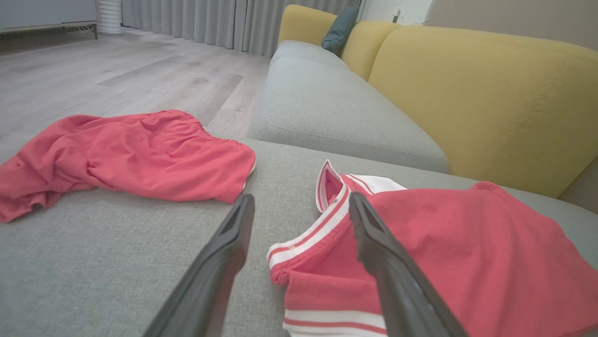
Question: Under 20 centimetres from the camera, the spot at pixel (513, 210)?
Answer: No

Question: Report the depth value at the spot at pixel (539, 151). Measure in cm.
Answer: ~56.3 centimetres

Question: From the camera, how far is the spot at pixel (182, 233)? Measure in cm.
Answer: ~21.4 centimetres

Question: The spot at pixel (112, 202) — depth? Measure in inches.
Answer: ~9.1 inches

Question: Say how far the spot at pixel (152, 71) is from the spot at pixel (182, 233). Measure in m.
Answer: ~2.051 metres

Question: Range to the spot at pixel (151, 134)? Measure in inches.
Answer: ~12.0 inches

